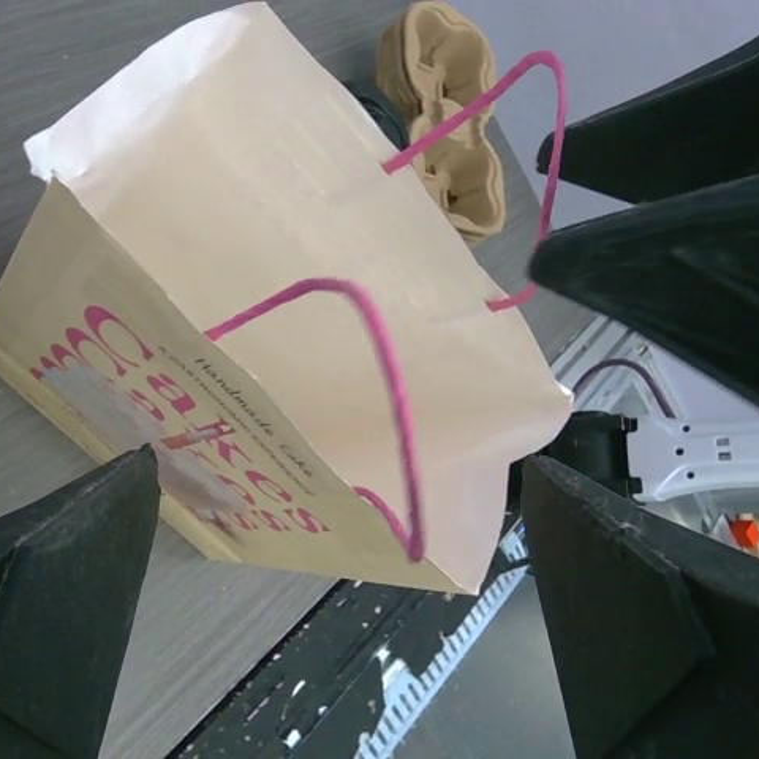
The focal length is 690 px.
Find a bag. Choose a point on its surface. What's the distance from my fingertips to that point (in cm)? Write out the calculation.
Where the fingertips would meet: pixel (338, 466), depth ~ 14.9 cm
Bag: pixel (225, 201), depth ~ 25.6 cm
Ahead = object depth - fingertip depth = 25.6 - 14.9 = 10.7 cm
Right of the fingertips ~ -4.4 cm
Down from the fingertips ~ -8.6 cm
Total distance = sqrt(ahead**2 + right**2 + down**2) = sqrt(10.7**2 + (-4.4)**2 + (-8.6)**2) = 14.4 cm
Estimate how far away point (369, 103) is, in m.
0.515
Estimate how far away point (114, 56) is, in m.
0.510
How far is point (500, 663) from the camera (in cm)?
61.2
